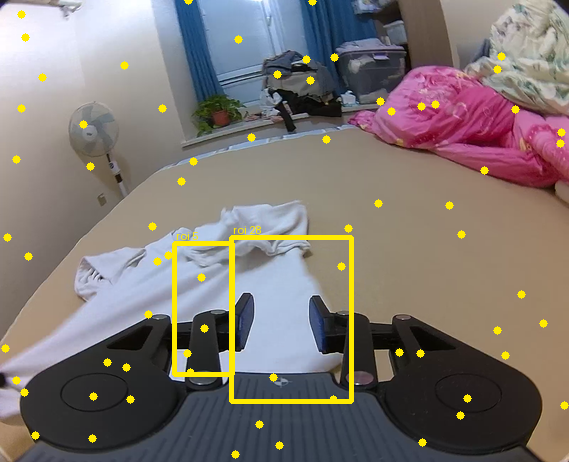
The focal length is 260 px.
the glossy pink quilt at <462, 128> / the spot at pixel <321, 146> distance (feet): 1.9
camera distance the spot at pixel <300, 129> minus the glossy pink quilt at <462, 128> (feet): 3.7
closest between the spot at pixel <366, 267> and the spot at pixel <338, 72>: spot at pixel <366, 267>
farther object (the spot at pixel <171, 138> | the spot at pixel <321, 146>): spot at pixel <171, 138>
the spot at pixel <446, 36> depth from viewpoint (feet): 4.4
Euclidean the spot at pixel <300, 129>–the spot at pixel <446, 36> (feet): 4.9
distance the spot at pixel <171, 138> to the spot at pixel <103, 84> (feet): 2.8
